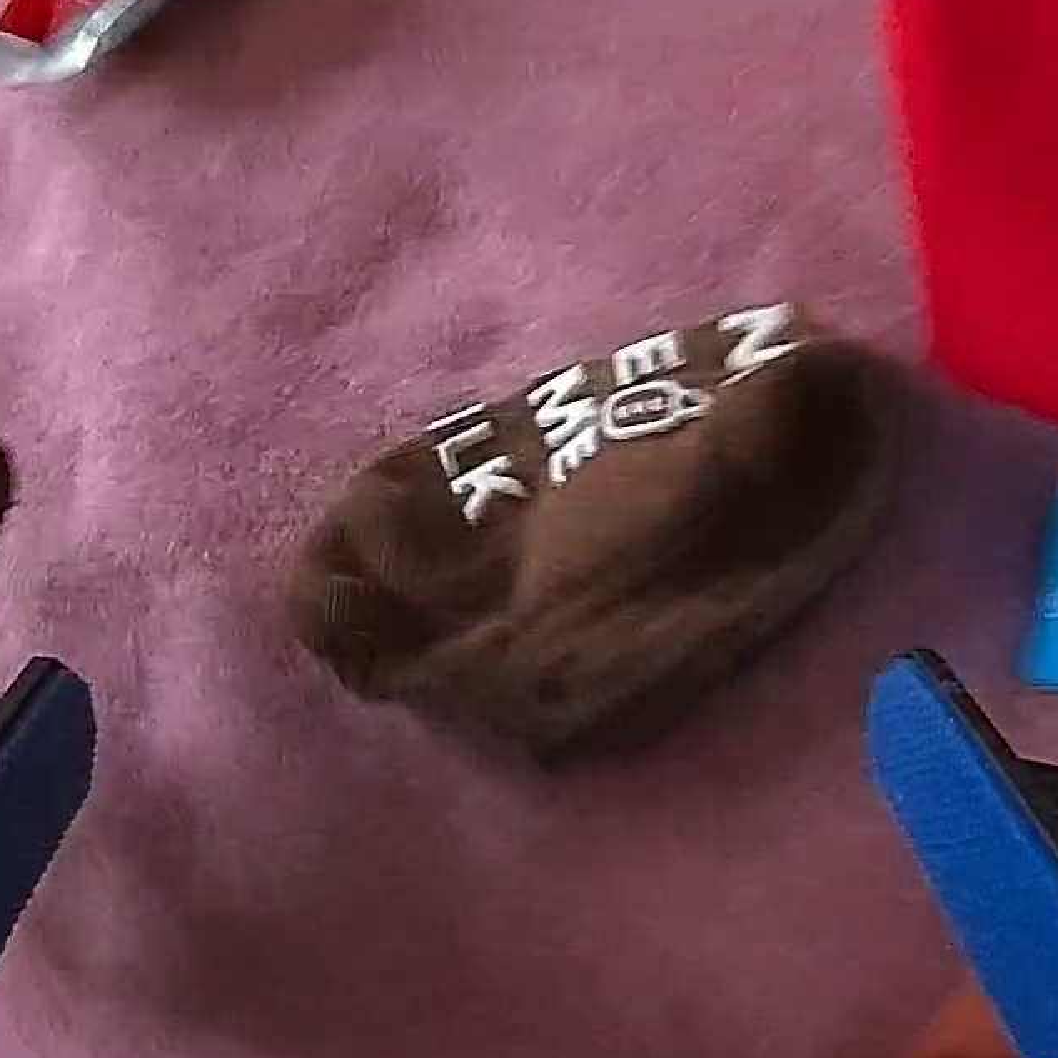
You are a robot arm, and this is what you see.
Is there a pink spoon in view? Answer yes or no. no
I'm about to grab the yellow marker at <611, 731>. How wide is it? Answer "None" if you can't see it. None
Please check if the brown pouch at <603, 546>'s width goes beyond 40 millimetres. Answer yes or no. Answer "None" if you can't see it. yes
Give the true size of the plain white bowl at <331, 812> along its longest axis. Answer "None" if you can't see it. None
